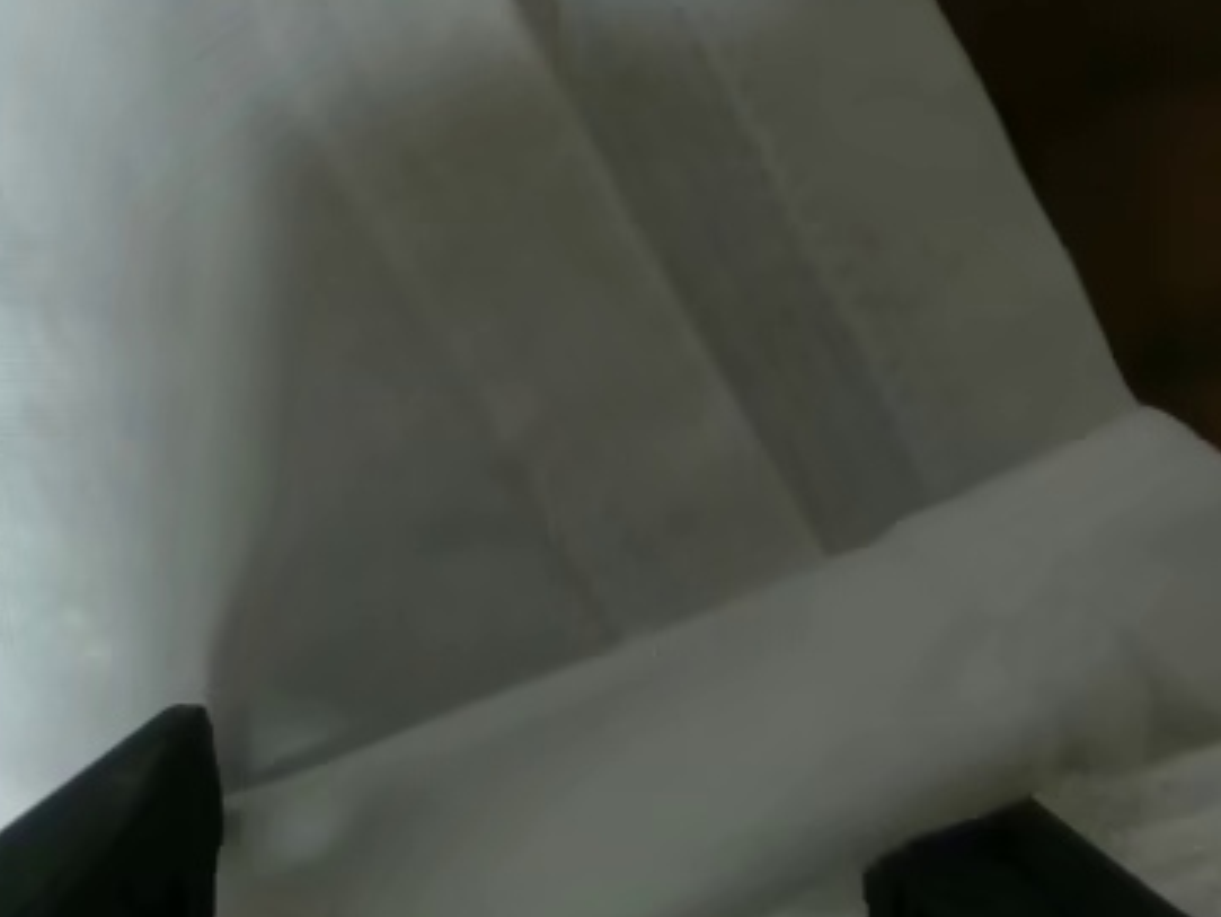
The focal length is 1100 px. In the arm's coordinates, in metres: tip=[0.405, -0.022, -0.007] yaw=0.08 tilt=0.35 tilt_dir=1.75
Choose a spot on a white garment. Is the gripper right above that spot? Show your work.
White garment: at (262, 248)
Going straight down, the gripper lands at: (532, 797)
Offset right in the image ≈ -0.023 m
Offset up in the image ≈ 0.047 m
Image right, in the arm's axes = (cos(yaw), sin(yaw)) = (cos(0.08), sin(0.08)) = (0.997, 0.080)
Image up, in the arm's axes = (-sin(yaw), cos(yaw)) = (-0.080, 0.997)
Move = offset right · image right + offset up · image up = -0.023 · (0.997, 0.080) + 0.047 · (-0.080, 0.997) = (-0.027, 0.045) m
Target = tip + move = (0.405, -0.022) + (-0.027, 0.045) = (0.378, 0.023) m
Length of the move = √((-0.027)² + 0.045²) = 0.052 m
Lined up (within 0.02 m)? 0.052 ≥ 0.02, so no
